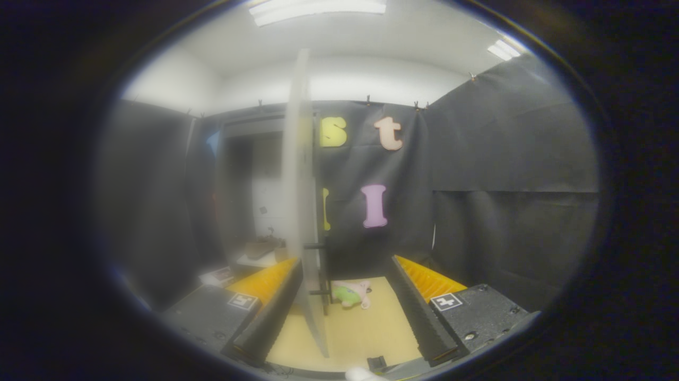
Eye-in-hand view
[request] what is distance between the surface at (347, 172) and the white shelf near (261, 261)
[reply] Estimated: 75.6 cm.
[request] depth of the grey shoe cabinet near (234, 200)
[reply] About 61.2 cm from the camera.
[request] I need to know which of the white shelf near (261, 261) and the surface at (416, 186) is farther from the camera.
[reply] The surface at (416, 186) is deeper.
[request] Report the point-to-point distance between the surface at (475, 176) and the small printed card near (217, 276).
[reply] About 151.1 cm.
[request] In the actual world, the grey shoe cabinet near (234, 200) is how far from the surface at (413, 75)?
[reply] ~174.2 cm
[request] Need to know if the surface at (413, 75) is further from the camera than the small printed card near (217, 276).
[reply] Yes
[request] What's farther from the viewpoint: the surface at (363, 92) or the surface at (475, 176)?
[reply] The surface at (363, 92), by depth.
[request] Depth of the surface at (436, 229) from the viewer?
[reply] Roughly 100.5 cm.
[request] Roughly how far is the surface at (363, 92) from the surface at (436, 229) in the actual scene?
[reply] Approximately 124.9 cm.
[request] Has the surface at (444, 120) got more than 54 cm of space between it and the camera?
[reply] Yes
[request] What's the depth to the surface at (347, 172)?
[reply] Somewhere near 104.8 cm.
